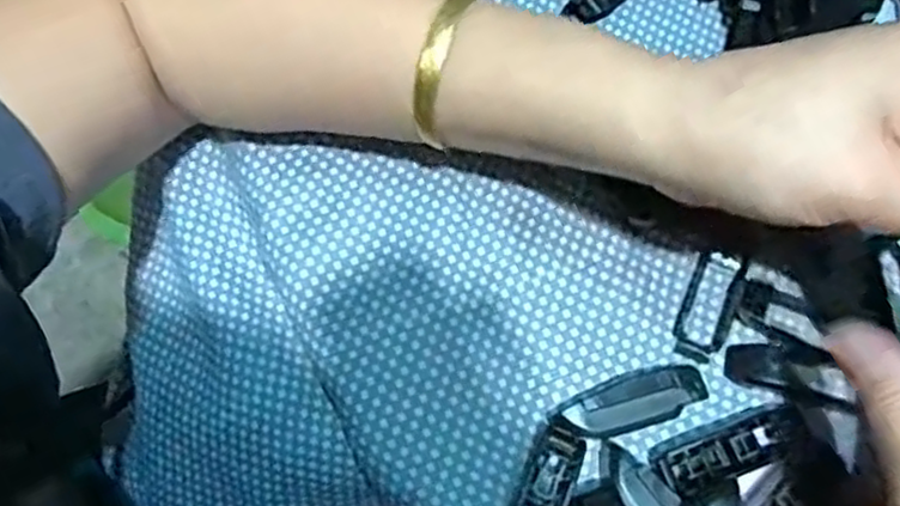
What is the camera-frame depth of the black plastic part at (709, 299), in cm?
31.1
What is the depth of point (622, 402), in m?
0.283
